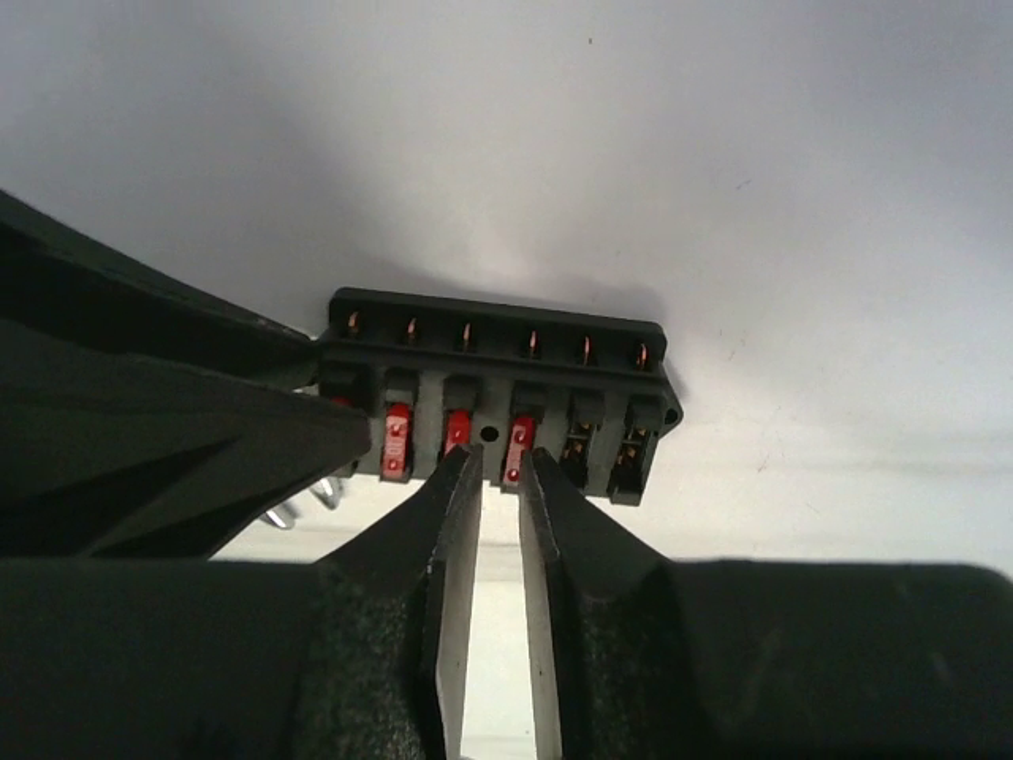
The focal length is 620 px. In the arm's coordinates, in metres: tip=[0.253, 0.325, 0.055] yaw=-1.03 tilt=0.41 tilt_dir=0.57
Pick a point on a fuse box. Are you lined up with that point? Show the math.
Fuse box: pixel (496, 311)
Spot straight below the gripper: (490, 420)
Error right in the image ~ 0.001 m
Error up in the image ~ 0.025 m
Image right, in the arm's axes = (cos(yaw), sin(yaw)) = (cos(-1.03), sin(-1.03)) = (0.515, -0.857)
Image up, in the arm's axes = (-sin(yaw), cos(yaw)) = (0.857, 0.515)
Move = error right * image right + error up * image up = 0.001 * (0.515, -0.857) + 0.025 * (0.857, 0.515) = (0.022, 0.012) m
New position = tip + move = (0.253, 0.325) + (0.022, 0.012) = (0.275, 0.337) m
Distance to move = sqrt(0.022**2 + 0.012**2) = 0.025 m
Lined up (within 0.02 m)? 0.025 >= 0.02, so no
